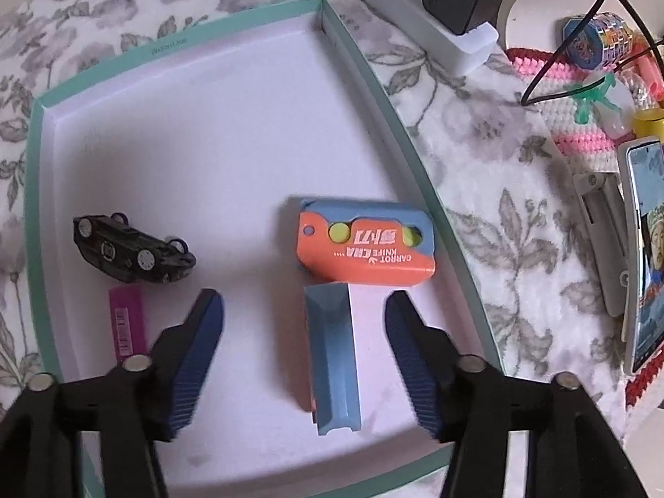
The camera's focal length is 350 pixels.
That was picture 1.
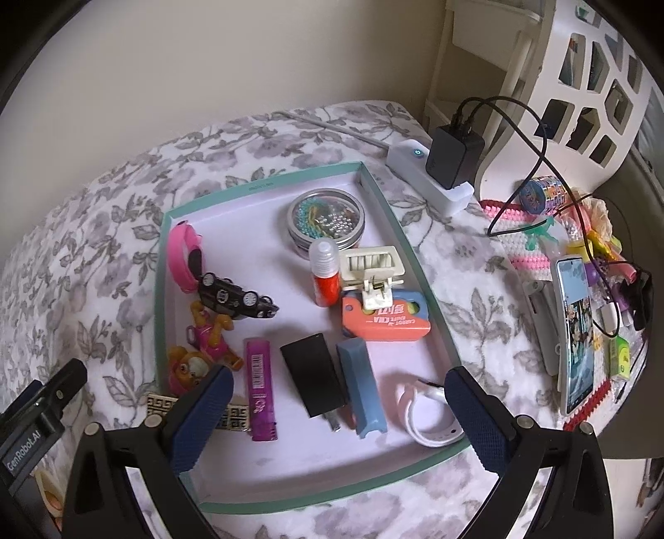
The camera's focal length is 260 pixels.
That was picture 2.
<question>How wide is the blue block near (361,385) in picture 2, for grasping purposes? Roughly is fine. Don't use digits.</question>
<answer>Two centimetres</answer>
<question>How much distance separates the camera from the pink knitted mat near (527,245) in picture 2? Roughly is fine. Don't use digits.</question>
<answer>Twenty-eight centimetres</answer>
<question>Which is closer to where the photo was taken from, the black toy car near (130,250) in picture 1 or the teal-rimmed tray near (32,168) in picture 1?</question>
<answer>The black toy car</answer>
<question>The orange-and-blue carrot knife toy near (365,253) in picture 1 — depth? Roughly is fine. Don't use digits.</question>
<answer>Sixteen centimetres</answer>
